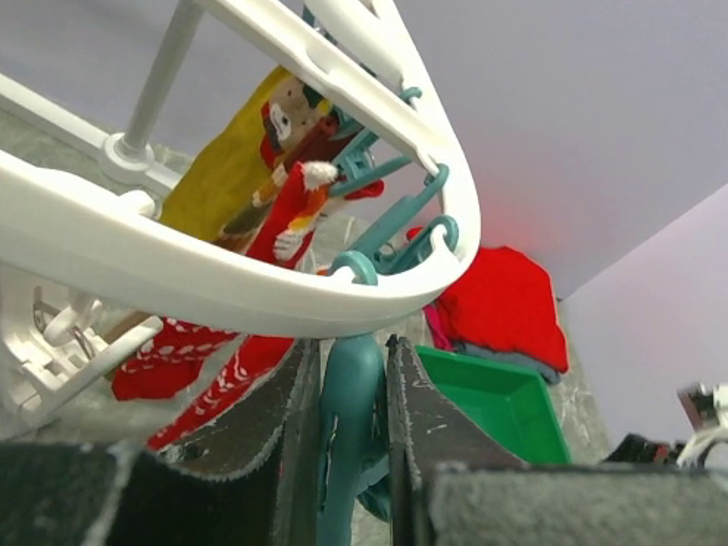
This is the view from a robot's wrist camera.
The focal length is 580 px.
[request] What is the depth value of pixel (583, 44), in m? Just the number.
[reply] 0.702
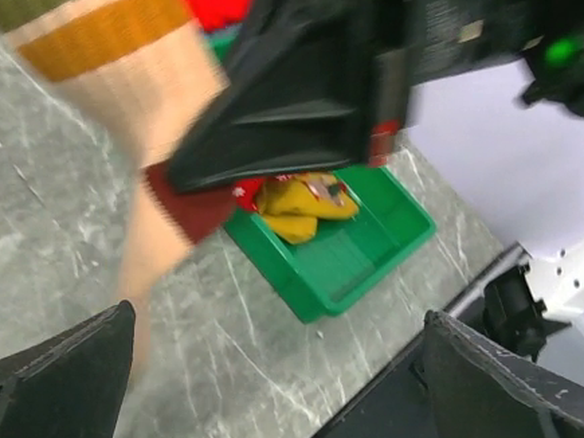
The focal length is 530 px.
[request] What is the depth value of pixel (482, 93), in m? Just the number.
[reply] 0.825
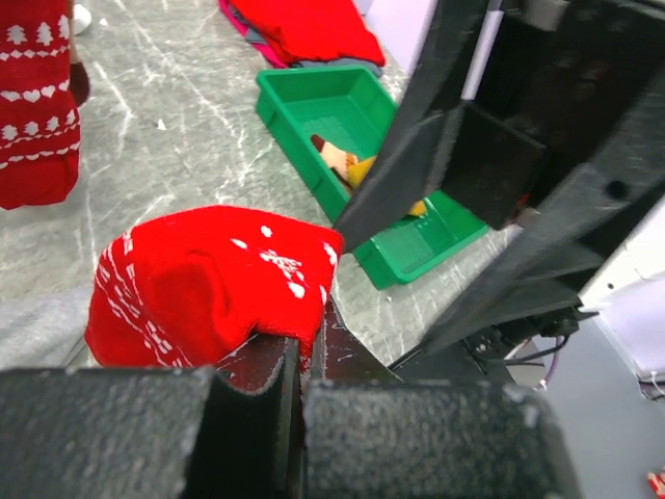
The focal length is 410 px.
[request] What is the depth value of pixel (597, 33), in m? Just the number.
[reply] 0.127
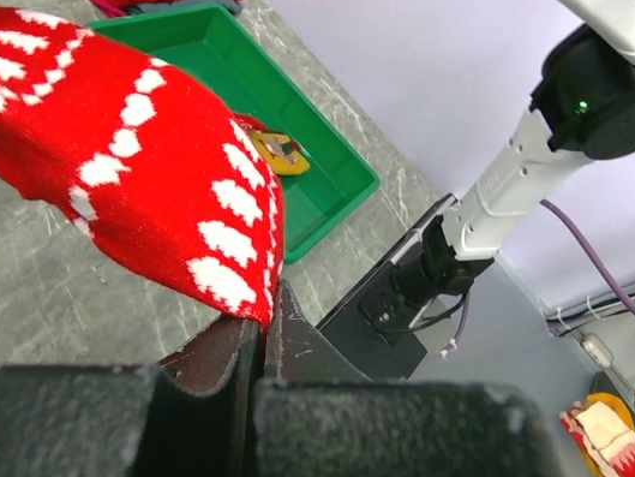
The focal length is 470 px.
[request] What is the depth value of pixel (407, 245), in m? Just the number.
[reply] 0.746
